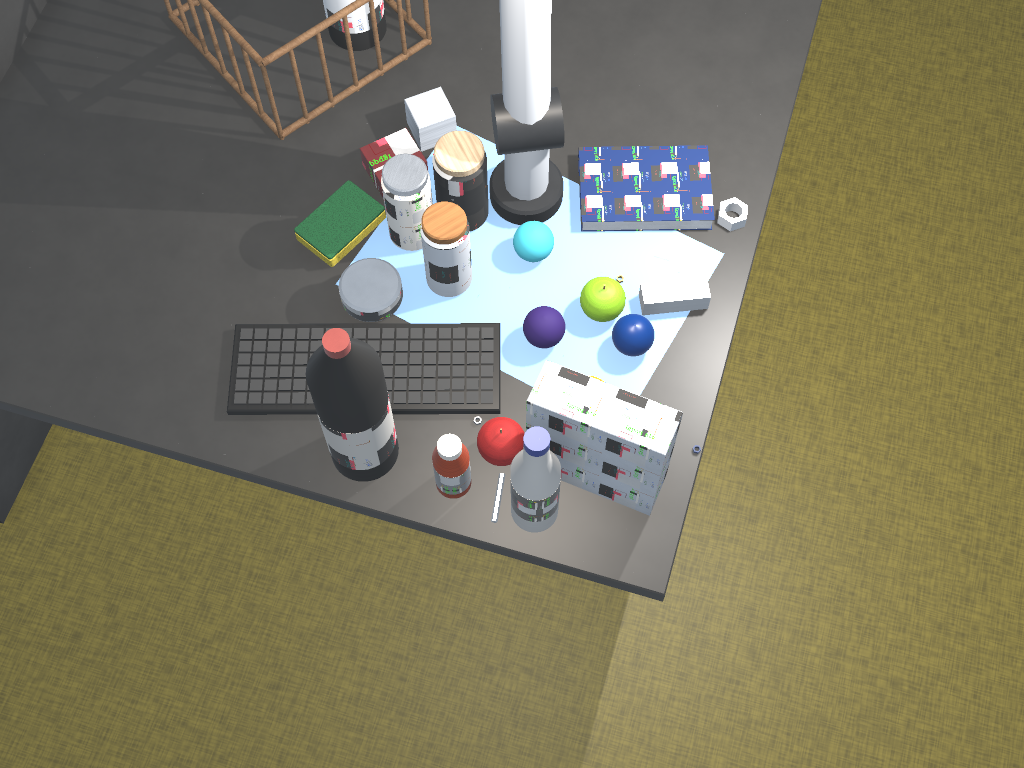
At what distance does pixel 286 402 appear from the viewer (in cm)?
175.6

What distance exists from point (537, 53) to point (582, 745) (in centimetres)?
116.3

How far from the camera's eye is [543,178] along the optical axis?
1.839 metres

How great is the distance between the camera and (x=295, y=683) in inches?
88.97

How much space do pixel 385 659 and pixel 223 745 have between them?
0.298 metres

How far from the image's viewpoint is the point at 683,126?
77.32 inches

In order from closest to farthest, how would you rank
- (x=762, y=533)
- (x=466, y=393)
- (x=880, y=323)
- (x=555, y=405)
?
(x=555, y=405)
(x=466, y=393)
(x=762, y=533)
(x=880, y=323)

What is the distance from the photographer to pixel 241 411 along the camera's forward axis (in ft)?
5.760

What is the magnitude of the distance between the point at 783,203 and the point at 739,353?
1.155 feet

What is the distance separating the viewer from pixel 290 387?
1765 millimetres

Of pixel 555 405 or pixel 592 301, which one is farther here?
pixel 592 301

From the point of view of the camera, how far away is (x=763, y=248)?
2.623 meters

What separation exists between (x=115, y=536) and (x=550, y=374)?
113.4 cm

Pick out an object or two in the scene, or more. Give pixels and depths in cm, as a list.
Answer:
- bottle [353, 406]: 152.1 cm
- can [371, 289]: 180.7 cm

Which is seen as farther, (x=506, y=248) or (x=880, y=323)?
(x=880, y=323)

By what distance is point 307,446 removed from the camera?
174.8 centimetres

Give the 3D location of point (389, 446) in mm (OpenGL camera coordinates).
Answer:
(-153, -78, -1678)

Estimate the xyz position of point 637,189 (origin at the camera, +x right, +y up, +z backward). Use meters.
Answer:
(0.176, 0.273, -1.886)
